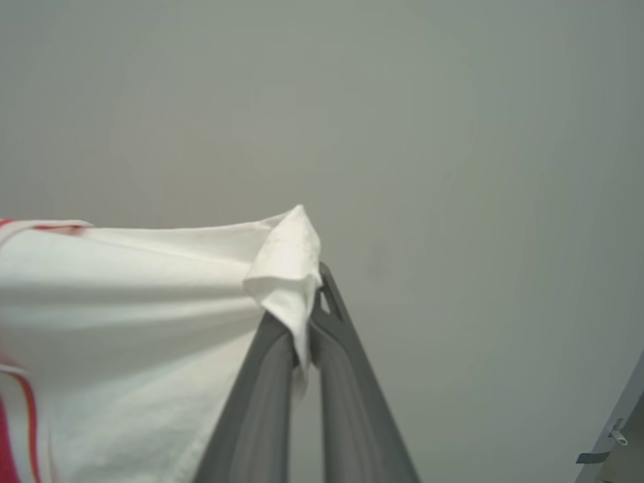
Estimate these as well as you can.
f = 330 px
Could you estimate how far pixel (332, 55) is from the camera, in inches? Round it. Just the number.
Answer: 11
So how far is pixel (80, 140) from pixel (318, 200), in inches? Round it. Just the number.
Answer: 9
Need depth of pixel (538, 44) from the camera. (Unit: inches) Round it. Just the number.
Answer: 12
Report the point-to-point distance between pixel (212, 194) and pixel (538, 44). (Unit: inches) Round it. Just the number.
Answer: 13
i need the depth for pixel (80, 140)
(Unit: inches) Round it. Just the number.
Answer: 11
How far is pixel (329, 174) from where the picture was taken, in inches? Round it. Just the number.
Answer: 12
